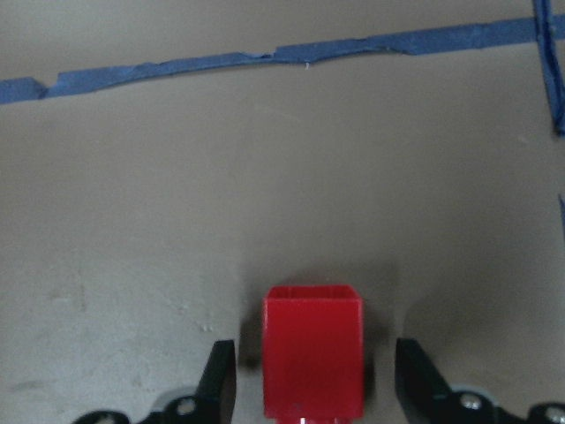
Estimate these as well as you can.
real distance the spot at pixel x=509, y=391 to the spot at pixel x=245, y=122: 14.5 centimeters.
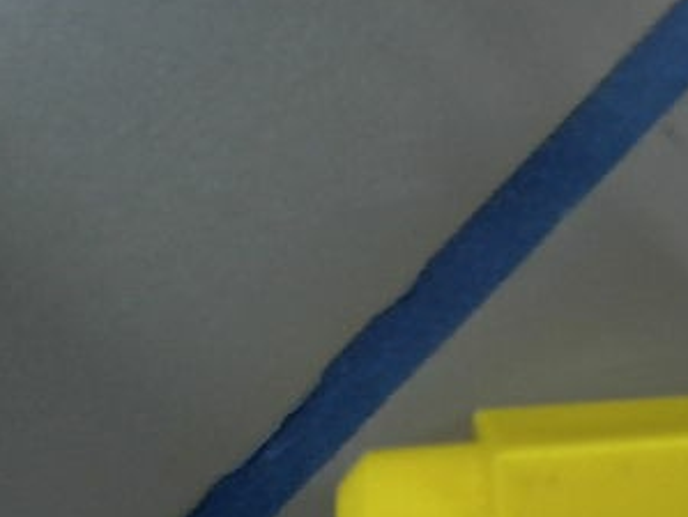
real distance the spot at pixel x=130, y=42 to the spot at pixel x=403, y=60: 3.9 centimeters.
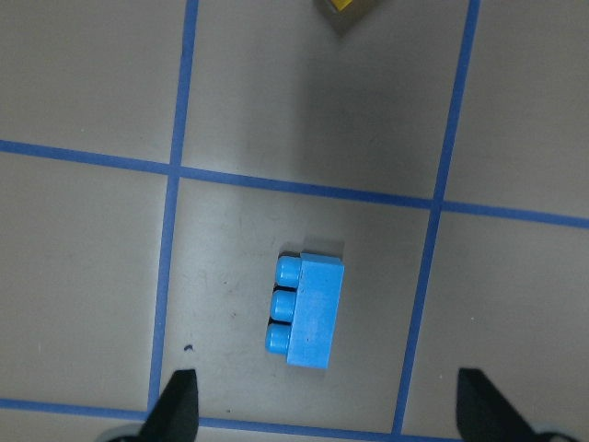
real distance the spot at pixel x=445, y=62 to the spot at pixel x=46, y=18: 34.0 centimeters.
